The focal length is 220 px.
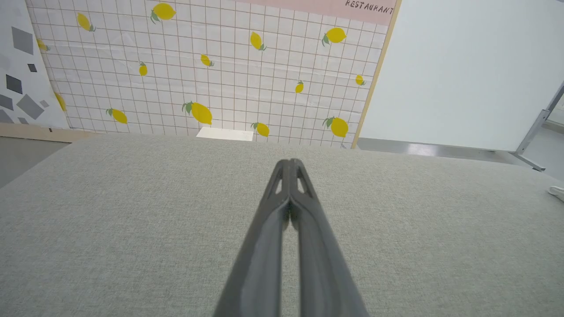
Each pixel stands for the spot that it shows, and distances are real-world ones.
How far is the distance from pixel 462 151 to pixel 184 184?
1.60 meters

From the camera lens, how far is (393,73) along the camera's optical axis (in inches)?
40.34

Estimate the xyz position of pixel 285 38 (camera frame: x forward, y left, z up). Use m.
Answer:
(0.775, -0.018, 0.409)

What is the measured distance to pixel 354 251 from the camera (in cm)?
22.9

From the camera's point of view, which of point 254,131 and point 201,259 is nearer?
point 201,259

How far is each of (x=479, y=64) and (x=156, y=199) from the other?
1.43m

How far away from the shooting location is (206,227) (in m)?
0.24

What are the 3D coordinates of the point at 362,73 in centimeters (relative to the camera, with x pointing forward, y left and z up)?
(84.9, -32.4, 30.9)

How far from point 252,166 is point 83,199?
220mm

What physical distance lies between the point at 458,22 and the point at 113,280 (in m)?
1.37

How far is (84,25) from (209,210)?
910 millimetres

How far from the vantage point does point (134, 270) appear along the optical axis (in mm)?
189

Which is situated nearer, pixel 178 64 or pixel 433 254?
pixel 433 254

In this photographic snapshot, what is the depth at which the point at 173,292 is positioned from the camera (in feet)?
0.58

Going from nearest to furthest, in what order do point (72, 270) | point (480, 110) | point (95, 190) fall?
point (72, 270), point (95, 190), point (480, 110)

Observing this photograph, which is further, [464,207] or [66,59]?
[66,59]

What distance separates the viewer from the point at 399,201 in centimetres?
30.7

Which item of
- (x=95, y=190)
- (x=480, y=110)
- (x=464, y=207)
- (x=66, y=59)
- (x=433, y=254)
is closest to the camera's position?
(x=433, y=254)

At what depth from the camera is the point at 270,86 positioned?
0.86 meters

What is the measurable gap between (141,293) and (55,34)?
1.03 m

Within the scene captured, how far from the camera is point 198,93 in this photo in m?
0.86

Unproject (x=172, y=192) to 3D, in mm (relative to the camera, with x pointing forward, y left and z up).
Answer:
(281, 141, -54)

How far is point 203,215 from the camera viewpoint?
252mm
